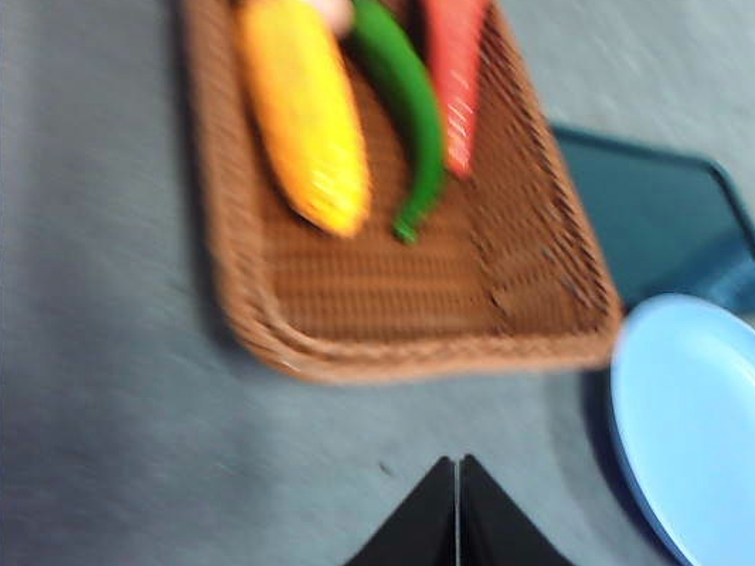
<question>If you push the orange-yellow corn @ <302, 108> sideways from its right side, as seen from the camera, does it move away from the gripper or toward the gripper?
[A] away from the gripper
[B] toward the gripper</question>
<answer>A</answer>
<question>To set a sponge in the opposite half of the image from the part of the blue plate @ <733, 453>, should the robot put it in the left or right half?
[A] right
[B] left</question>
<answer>B</answer>
